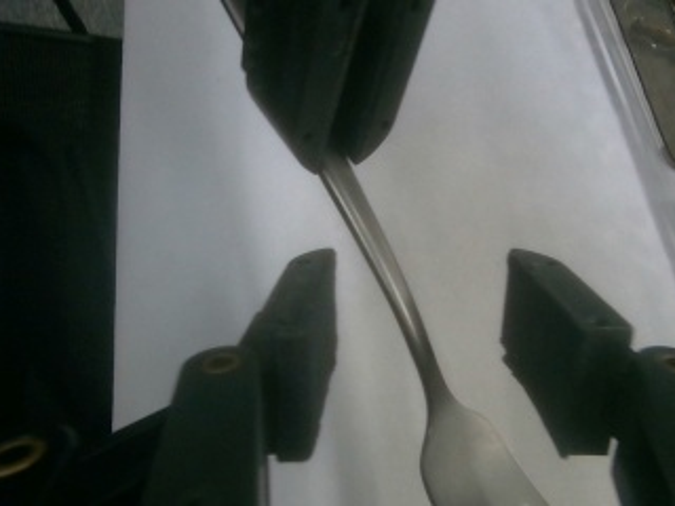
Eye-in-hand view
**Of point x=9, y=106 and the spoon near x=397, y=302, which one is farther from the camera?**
point x=9, y=106

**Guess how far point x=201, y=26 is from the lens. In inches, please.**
7.7 inches

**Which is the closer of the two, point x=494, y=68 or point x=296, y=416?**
point x=296, y=416

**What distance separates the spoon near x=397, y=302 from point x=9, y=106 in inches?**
10.0 inches

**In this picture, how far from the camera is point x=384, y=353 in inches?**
6.4 inches

